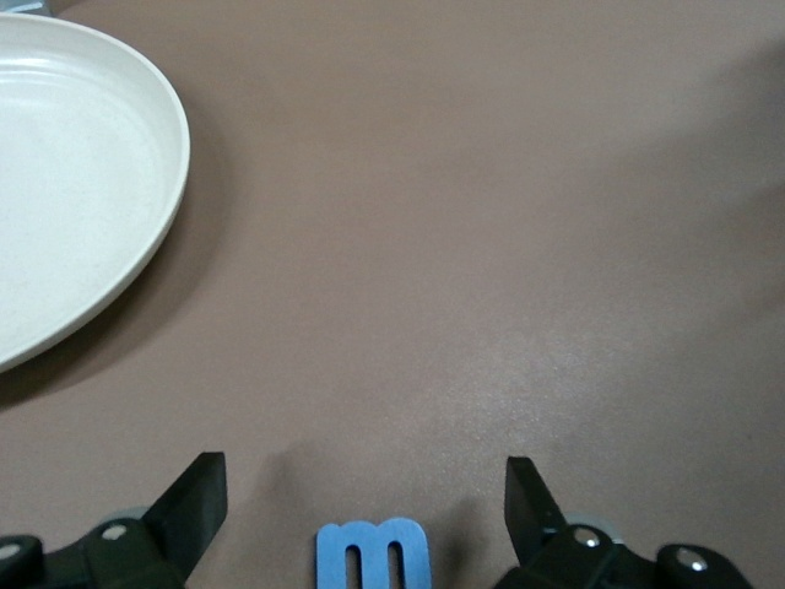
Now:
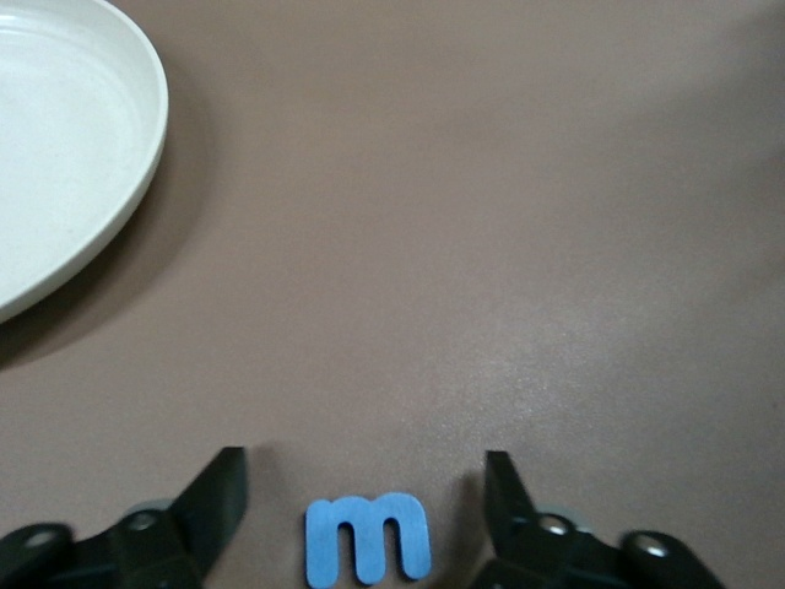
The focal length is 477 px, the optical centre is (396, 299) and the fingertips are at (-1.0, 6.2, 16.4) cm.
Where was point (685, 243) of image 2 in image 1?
[670, 282]
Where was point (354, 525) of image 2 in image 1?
[361, 548]
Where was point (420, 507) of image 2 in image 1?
[421, 531]
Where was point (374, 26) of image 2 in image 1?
[378, 67]
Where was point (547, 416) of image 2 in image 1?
[539, 446]
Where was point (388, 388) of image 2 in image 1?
[392, 417]
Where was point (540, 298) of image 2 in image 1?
[534, 333]
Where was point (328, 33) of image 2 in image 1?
[335, 74]
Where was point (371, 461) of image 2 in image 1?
[376, 487]
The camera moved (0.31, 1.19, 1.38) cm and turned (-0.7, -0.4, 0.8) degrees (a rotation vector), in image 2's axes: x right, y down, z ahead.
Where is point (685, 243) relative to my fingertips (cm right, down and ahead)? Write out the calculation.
Same point in image 1: (670, 282)
Lens distortion: small
Corrected for the turn = (670, 282) rotated by (0.7, 0.4, -0.8) degrees = (674, 272)
Disparity in y = 272 − 243 = 29 px
Pixels from centre = 272 − 299 = -27 px
Depth = (focal length × move down − pixels from centre × move ahead) / disparity = (477 × 1.19 − (-27) × 1.38) / 29 = (567.63 − (-37.26)) / 29 = 604.89 / 29 = 20.9 cm
Right of the camera = (x − centre x) × depth / focal length = (685 − 396) × 20.9 / 477 = 12.7 cm
Down from the camera = (y − centre y) × depth / focal length = (243 − 299) × 20.9 / 477 = -2.5 cm
Offset = (right, down, depth) − fingertips = (12.7, -2.5, 20.9) − (-1.0, 6.2, 16.4) = (13.7, -8.7, 4.5) cm
Between the fingers? no
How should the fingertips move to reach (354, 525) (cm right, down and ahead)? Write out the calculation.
Same point in image 1: (361, 548)
Lens distortion: small
Corrected for the turn = (361, 548) rotated by (0.7, 0.4, -0.8) degrees = (368, 541)
Disparity in y = 541 − 525 = 16 px
Pixels from centre = 541 − 299 = 242 px
Depth = (focal length × move down − pixels from centre × move ahead) / disparity = (477 × 1.19 − 242 × 1.38) / 16 = (567.63 − 333.96) / 16 = 233.67 / 16 = 14.6 cm
Right of the camera = (x − centre x) × depth / focal length = (354 − 396) × 14.6 / 477 = -1.3 cm
Down from the camera = (y − centre y) × depth / focal length = (525 − 299) × 14.6 / 477 = 6.9 cm
Offset = (right, down, depth) − fingertips = (-1.3, 6.9, 14.6) − (-1.0, 6.2, 16.4) = (-0.3, 0.7, -1.8) cm
Between the fingers? yes
